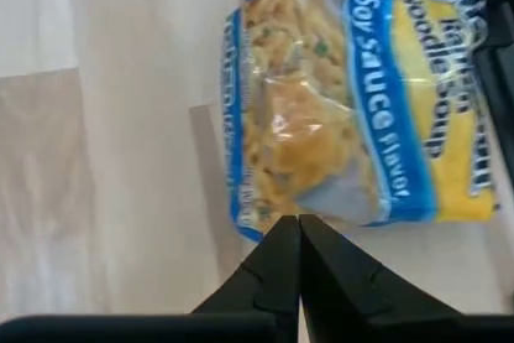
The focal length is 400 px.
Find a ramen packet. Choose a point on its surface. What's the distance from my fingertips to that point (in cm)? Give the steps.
Where the fingertips would meet: pixel (303, 233), depth ≈ 11.0 cm
Ramen packet: pixel (355, 110), depth ≈ 13.6 cm
Ahead = object depth - fingertip depth = 13.6 - 11.0 = 2.6 cm
Right of the fingertips ≈ 2.0 cm
Down from the fingertips ≈ -3.7 cm
Straight-line distance = sqrt(ahead^2 + right^2 + down^2) = sqrt(2.6^2 + 2.0^2 + (-3.7)^2) = 4.9 cm
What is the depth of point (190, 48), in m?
0.183
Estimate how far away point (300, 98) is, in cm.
13.6
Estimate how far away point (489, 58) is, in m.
0.203
